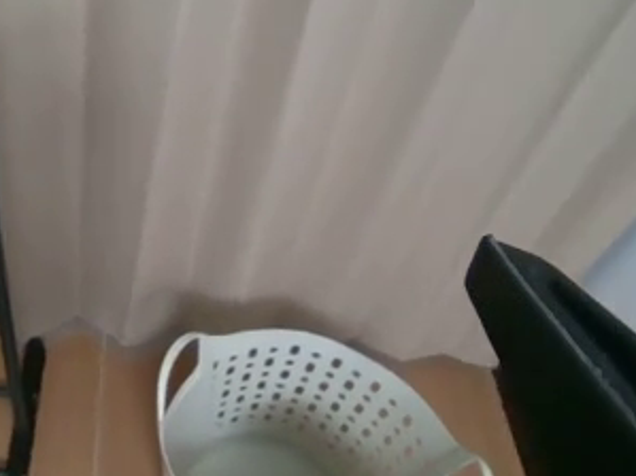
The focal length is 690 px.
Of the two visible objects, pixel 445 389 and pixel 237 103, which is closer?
pixel 237 103

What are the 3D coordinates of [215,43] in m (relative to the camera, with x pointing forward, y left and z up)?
(0.847, 0.125, 0.236)

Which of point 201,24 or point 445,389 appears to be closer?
point 201,24

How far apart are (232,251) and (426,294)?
1.306ft

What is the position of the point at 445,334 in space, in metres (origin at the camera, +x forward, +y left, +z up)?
(1.451, -0.249, -0.198)

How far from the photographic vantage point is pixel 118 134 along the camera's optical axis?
0.938 meters

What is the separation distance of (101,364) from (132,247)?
1.100 feet

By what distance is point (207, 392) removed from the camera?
41.79 inches

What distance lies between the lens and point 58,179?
39.57 inches

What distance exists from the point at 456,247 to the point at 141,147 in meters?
0.580

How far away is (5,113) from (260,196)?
0.389 meters

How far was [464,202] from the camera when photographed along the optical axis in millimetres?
1178

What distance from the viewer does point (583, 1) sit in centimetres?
89.8

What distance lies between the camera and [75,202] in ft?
3.460

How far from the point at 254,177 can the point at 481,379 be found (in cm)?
79.5

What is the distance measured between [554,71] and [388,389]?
1.649 feet

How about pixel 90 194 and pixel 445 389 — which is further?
pixel 445 389

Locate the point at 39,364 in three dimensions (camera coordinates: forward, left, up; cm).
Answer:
(123.4, 53.1, -24.2)

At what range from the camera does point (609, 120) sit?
105.9 cm

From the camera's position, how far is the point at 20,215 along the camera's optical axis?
3.432 ft

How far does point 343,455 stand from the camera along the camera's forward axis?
119.8 cm
